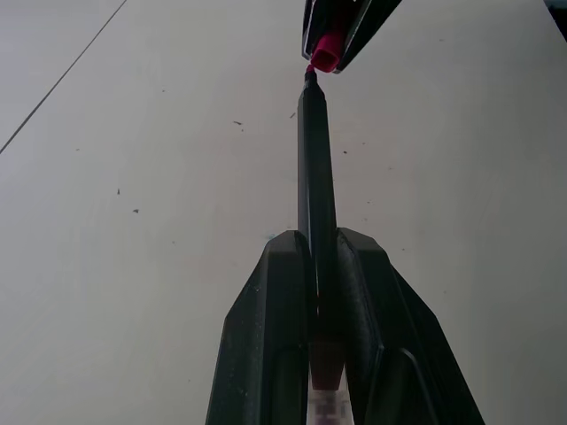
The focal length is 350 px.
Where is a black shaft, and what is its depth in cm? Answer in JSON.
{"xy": [315, 203], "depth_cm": 9.5}
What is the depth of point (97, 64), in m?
0.260
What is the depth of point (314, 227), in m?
0.091
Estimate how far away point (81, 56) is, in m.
0.270
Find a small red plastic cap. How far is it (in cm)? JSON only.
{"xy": [325, 57], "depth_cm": 11.2}
